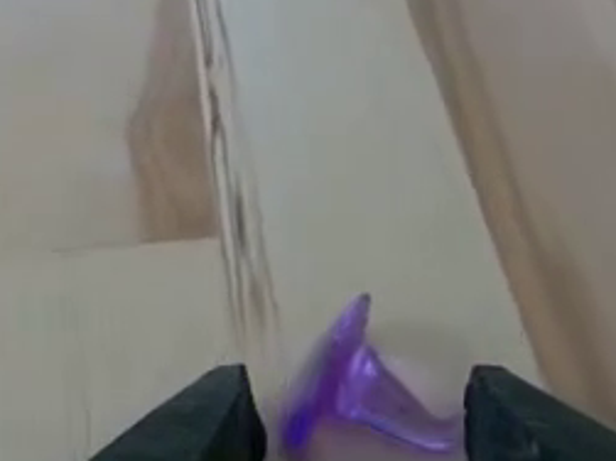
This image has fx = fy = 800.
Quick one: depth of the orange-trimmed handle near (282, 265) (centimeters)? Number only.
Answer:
Not in frame
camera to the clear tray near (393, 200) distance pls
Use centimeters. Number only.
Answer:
Not in this picture
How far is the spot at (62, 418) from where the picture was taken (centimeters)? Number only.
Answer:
10.3
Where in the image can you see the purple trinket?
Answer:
(347, 398)
